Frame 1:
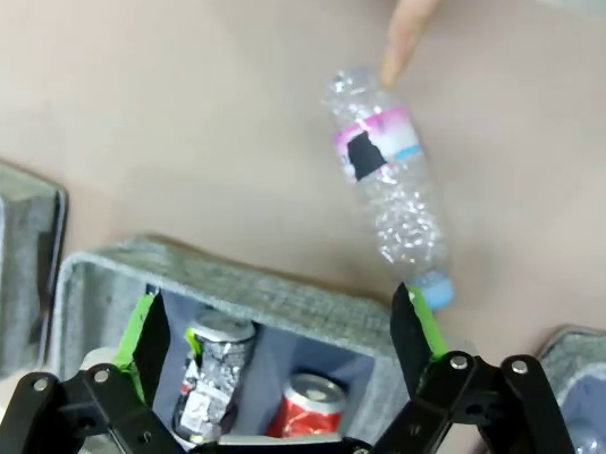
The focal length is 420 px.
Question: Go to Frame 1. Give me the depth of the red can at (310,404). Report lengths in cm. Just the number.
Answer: 26.5

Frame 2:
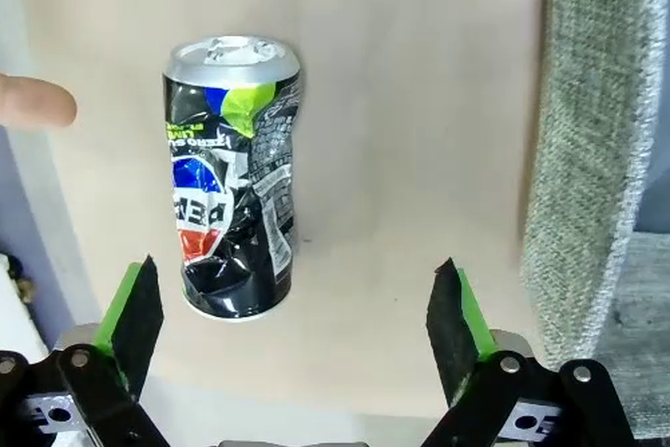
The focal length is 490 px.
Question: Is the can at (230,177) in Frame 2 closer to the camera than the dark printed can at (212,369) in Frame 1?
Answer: yes

